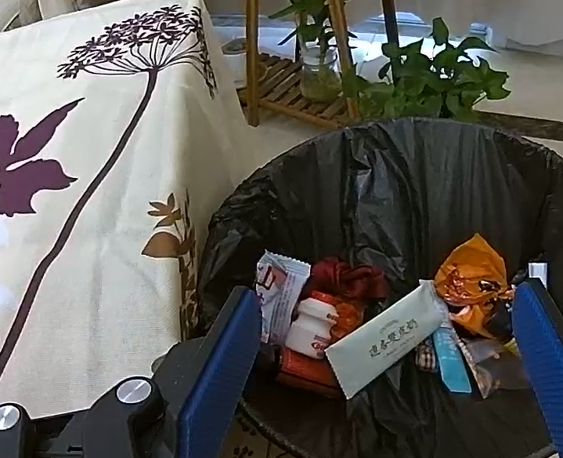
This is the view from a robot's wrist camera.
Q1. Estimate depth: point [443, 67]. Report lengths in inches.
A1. 36.2 inches

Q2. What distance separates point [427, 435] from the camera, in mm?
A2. 237 millimeters

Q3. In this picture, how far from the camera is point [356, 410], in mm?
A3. 271 millimeters

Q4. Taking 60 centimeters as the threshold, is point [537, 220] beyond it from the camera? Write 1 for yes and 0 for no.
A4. 0

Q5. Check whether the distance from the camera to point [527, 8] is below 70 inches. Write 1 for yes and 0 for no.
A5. 1

